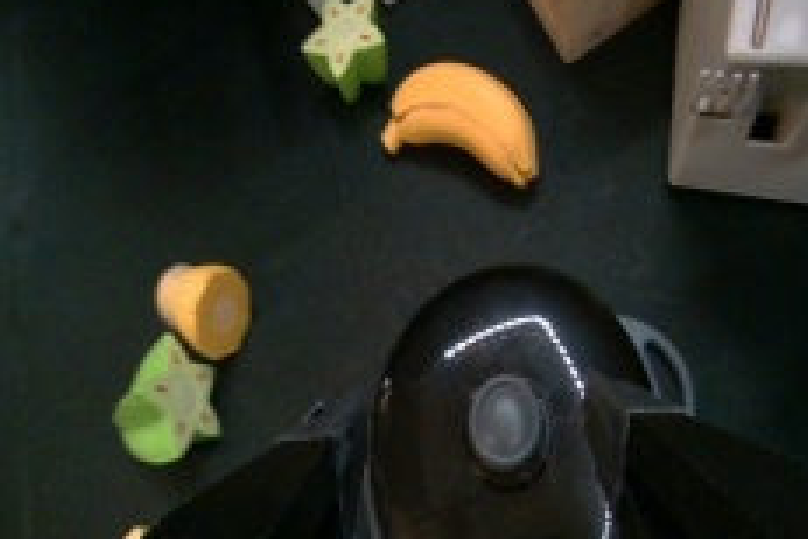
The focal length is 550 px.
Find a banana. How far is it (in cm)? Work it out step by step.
Pixel: (466, 124)
Edge pixels: (390, 98), (532, 136)
Size in pixels = sqrt((532 - 390)**2 + (136 - 98)**2) = 147 px
True size ~ 8.3 cm
Depth = focal length * true size / size in pixels = 550 * 8.3 / 147 = 31.1 cm
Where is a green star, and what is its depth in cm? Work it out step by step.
Pixel: (344, 43)
Edge pixels: (308, 59), (382, 38)
Size in pixels = sqrt((382 - 308)**2 + (59 - 38)**2) = 77 px
True size ~ 4.6 cm
Depth = focal length * true size / size in pixels = 550 * 4.6 / 77 = 32.9 cm
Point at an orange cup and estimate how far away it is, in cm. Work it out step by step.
Pixel: (204, 309)
Edge pixels: (159, 311), (250, 311)
Size in pixels = 250 - 159 = 91 px
True size ~ 4.7 cm
Depth = focal length * true size / size in pixels = 550 * 4.7 / 91 = 28.4 cm
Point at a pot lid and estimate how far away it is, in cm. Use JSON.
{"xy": [508, 442], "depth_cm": 18.8}
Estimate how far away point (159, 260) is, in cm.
33.3
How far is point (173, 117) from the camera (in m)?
0.365
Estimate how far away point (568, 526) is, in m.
0.190
